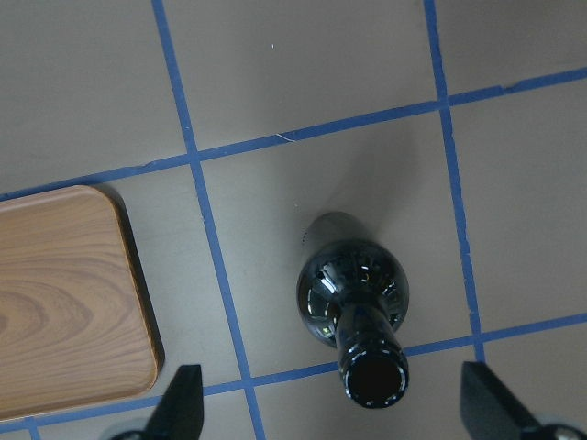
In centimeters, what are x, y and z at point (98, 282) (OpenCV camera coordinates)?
(-20.1, 6.5, 42.9)

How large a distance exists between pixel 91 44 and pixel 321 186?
0.251 meters

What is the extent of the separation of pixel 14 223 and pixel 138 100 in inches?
6.99

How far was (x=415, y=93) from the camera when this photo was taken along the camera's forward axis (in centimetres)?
39.2

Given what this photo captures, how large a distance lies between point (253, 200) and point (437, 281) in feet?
0.657

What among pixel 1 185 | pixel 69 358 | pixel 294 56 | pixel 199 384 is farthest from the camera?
pixel 69 358

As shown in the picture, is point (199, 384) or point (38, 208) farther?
point (38, 208)

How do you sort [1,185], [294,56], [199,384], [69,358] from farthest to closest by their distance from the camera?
[69,358] → [1,185] → [294,56] → [199,384]

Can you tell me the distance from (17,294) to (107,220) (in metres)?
0.127

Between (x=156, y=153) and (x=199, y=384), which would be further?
(x=156, y=153)

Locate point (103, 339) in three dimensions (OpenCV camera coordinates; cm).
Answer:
(-20.2, 12.5, 44.0)

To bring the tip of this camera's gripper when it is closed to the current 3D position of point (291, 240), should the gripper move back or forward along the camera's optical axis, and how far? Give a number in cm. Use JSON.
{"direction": "forward", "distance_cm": 25.9}

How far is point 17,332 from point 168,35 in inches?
13.36

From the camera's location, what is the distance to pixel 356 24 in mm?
383

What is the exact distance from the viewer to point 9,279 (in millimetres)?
431

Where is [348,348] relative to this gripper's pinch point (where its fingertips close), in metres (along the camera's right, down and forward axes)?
(0.012, 0.001, 0.034)

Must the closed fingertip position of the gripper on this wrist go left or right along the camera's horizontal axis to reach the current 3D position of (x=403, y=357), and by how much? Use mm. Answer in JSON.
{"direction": "right", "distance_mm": 35}

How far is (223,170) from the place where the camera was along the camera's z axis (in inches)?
16.08

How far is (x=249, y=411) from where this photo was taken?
1.486 feet

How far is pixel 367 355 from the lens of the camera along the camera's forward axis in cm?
18.7

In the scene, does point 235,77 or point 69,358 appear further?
point 69,358

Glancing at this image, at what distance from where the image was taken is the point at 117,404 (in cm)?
45.5

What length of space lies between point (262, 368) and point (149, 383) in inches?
4.67

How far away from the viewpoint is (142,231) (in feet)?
1.380

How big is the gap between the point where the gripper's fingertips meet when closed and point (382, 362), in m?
0.037

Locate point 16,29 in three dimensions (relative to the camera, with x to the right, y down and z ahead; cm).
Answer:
(-26.0, -17.5, 39.0)

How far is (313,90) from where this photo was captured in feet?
1.292
